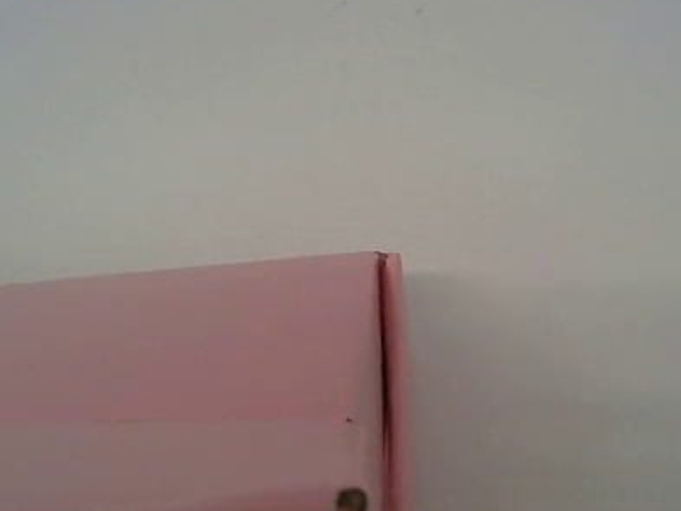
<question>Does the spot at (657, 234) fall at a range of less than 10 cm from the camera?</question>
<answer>No</answer>
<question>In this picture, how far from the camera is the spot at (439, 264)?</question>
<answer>21.4 cm</answer>
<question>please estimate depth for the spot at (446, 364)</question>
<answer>18.8 cm</answer>
